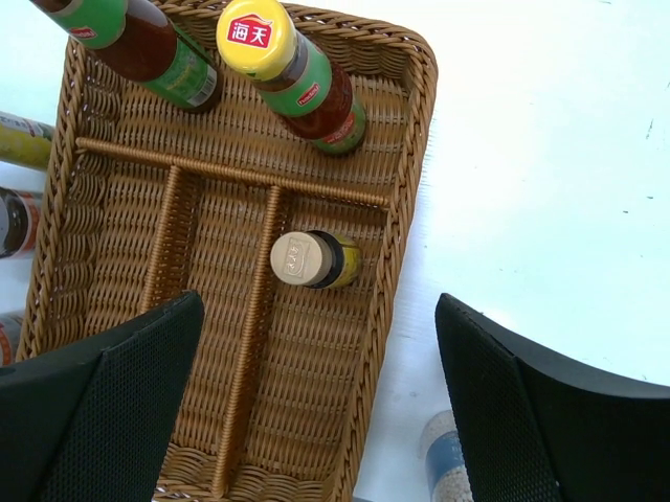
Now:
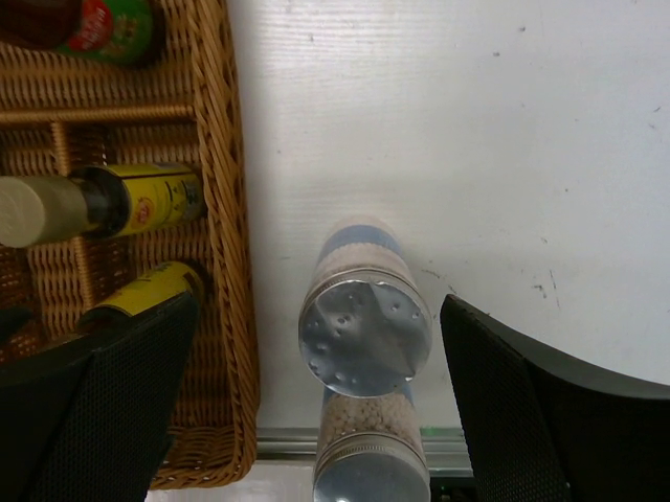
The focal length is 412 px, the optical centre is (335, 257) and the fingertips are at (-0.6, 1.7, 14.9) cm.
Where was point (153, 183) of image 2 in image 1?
[350, 252]
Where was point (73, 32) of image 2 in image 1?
[333, 132]
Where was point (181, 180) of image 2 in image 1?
[356, 252]
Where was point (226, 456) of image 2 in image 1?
out of view
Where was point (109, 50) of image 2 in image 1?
[337, 144]
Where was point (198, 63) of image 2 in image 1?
[403, 168]
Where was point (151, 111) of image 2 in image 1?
[347, 193]
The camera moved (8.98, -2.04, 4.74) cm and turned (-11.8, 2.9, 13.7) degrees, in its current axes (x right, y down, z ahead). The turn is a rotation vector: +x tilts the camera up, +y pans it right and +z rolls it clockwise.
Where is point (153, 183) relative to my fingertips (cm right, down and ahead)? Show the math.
Same point in image 1: (350, 252)
Lens distortion: small
Without the rotation = (350, 252) rotated by (11.8, -2.9, -13.7) degrees = (317, 166)
Shift in x = 317 - 153 = 164 px
Pixels from centre = 317 - 335 = -18 px
Depth = (focal length × move right - pixels from centre × move ahead) / shift = (412 × 8.98 - (-18) × 4.74) / 164 = (3699.76 - (-85.32)) / 164 = 3785.08 / 164 = 23.1 cm
Right of the camera = (x - centre x) × depth / focal length = (153 - 335) × 23.1 / 412 = -10.2 cm
Down from the camera = (y - centre y) × depth / focal length = (183 - 257) × 23.1 / 412 = -4.1 cm
Offset = (right, down, depth) - fingertips = (-10.2, -4.1, 23.1) - (-0.6, 1.7, 14.9) = (-9.6, -5.8, 8.2) cm
Would the fingertips close on that exact spot? no
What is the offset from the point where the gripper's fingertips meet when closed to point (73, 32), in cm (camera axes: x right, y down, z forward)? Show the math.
Same point in image 1: (333, 132)
Lens distortion: small
Without the rotation = (333, 132) rotated by (11.8, -2.9, -13.7) degrees = (268, 39)
Shift in x = 268 - 73 = 195 px
Pixels from centre = 268 - 335 = -67 px
Depth = (focal length × move right - pixels from centre × move ahead) / shift = (412 × 8.98 - (-67) × 4.74) / 195 = (3699.76 - (-317.58)) / 195 = 4017.34 / 195 = 20.6 cm
Right of the camera ≈ -13.3 cm
Down from the camera ≈ -11.4 cm
Offset = (right, down, depth) - fingertips = (-13.3, -11.4, 20.6) - (-0.6, 1.7, 14.9) = (-12.7, -13.1, 5.7) cm
Would the fingertips close on that exact spot? no
